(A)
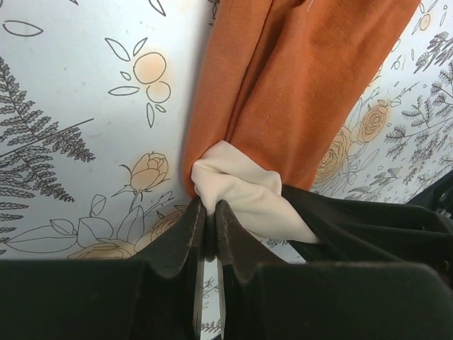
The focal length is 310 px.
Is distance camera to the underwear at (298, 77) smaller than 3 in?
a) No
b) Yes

a

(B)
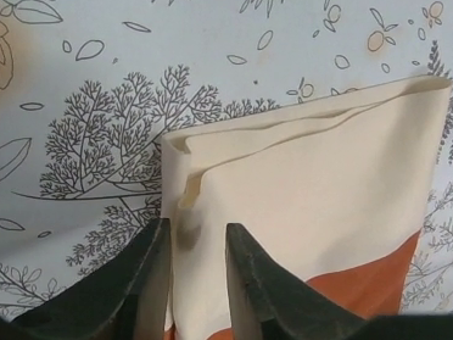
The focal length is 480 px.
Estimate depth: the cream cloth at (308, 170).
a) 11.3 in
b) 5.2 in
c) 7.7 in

c

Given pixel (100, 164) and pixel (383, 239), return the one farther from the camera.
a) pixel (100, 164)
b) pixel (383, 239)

b

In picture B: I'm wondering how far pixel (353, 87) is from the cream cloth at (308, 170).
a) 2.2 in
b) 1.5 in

b

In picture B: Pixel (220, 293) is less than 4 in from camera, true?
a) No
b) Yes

a

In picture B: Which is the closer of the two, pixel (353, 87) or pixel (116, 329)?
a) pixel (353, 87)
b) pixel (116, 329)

b

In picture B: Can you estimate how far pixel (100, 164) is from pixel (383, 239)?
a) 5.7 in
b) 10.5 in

a

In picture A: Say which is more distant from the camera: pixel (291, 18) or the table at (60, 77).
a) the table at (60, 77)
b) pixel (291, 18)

b

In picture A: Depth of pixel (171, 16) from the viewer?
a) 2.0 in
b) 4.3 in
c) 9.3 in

b

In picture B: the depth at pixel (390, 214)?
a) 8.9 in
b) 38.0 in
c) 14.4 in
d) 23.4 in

a

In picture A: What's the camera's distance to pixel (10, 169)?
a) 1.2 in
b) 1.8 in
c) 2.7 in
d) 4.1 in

d

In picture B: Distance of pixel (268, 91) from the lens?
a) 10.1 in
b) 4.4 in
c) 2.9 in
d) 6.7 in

d

